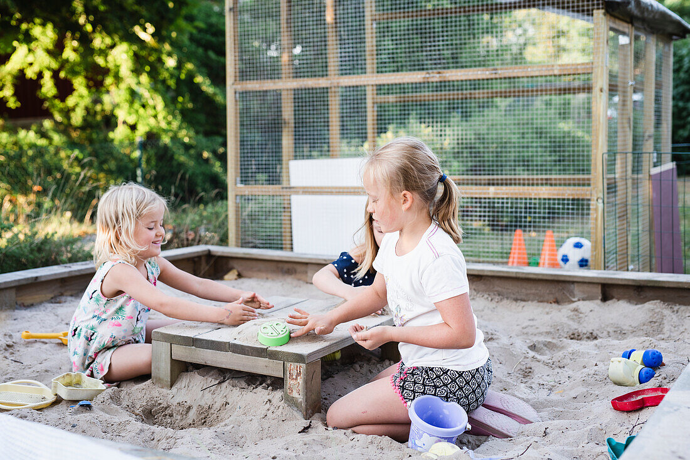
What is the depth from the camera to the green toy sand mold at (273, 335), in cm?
237.1
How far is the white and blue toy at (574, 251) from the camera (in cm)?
486.7
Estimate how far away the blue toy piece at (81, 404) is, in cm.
239.5
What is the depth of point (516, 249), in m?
5.527
